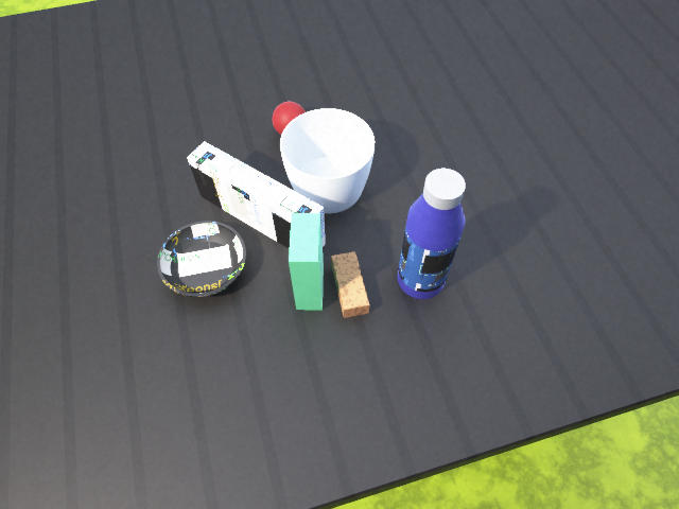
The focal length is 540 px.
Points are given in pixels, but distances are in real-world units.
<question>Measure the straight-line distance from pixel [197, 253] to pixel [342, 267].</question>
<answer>14.7 centimeters</answer>
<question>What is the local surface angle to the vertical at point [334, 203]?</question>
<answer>11 degrees</answer>
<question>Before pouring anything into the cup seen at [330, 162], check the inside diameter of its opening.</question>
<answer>8.9 centimeters</answer>
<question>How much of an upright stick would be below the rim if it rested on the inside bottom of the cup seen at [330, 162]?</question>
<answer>6.2 centimeters</answer>
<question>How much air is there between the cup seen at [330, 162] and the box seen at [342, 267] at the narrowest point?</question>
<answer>5.7 centimeters</answer>
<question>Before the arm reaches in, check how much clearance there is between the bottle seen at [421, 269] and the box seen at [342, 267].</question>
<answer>3.6 centimeters</answer>
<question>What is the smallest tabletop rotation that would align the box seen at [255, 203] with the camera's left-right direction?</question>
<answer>34 degrees</answer>
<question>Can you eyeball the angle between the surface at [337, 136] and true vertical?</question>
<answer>9 degrees</answer>
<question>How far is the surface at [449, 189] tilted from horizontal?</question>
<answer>0 degrees</answer>
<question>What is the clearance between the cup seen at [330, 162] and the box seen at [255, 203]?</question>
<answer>1.7 centimeters</answer>
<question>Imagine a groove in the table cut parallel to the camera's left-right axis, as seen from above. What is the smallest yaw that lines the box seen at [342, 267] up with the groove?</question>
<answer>78 degrees</answer>
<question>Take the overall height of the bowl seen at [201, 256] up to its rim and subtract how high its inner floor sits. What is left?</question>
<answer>1.6 centimeters</answer>
